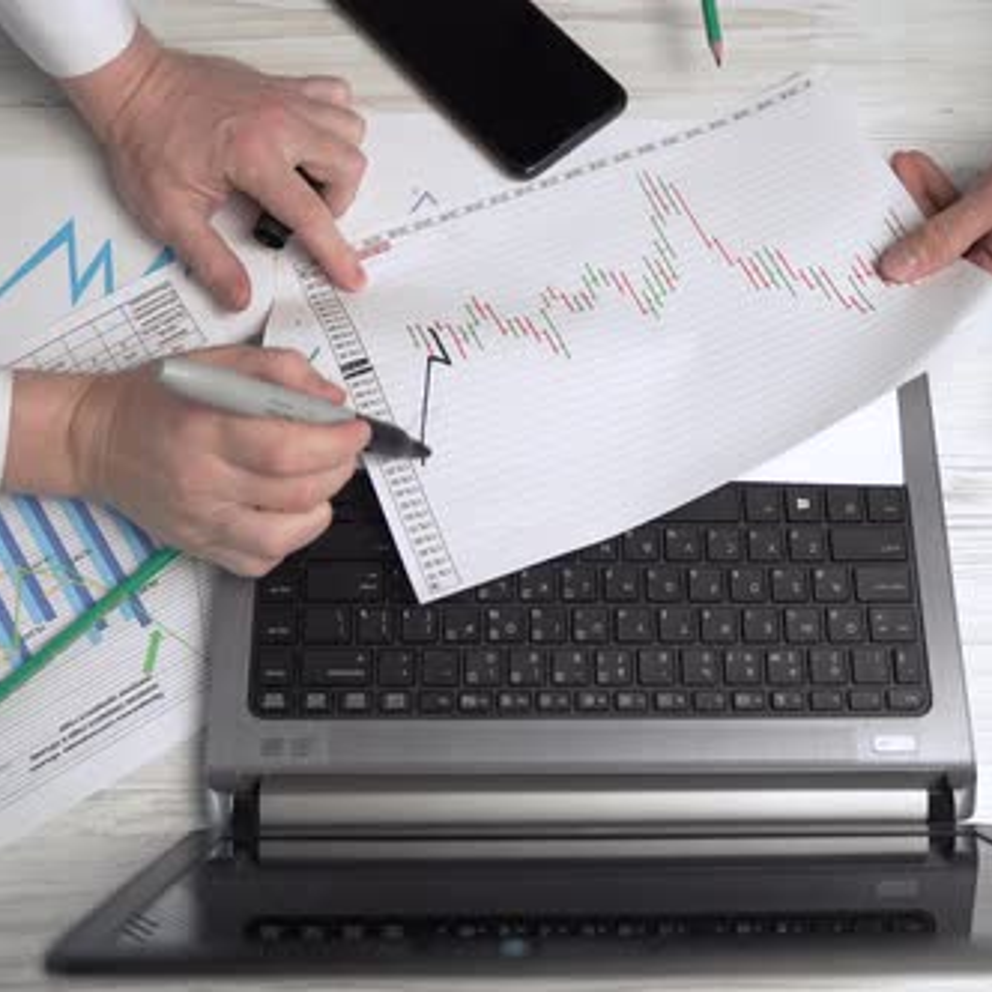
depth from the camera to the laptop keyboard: 24.5 in.
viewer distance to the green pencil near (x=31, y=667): 24.4 in.
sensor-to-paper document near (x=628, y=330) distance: 25.9 in.
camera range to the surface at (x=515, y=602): 24.5 in.
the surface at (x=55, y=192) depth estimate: 27.4 in.
